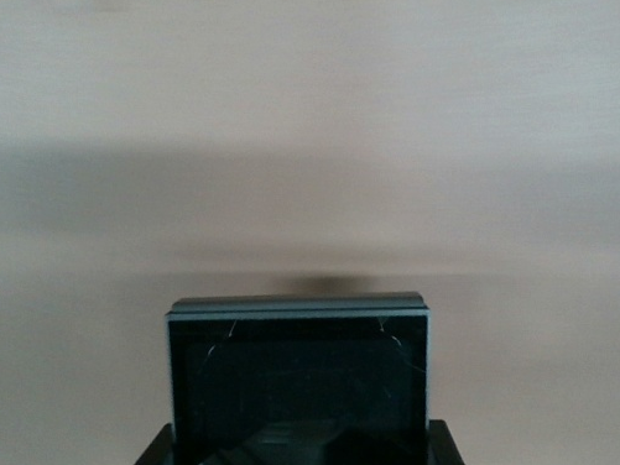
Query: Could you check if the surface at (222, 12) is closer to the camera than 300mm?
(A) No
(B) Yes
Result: B
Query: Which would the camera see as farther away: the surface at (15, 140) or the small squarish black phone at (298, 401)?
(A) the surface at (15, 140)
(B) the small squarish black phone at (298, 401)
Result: A
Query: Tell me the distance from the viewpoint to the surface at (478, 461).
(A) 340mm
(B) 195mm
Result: B
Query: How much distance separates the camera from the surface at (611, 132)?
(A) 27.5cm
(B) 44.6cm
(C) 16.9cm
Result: C
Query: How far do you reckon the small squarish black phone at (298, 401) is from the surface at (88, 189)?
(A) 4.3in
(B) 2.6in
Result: A
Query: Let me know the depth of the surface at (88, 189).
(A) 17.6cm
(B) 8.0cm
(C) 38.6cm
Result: A
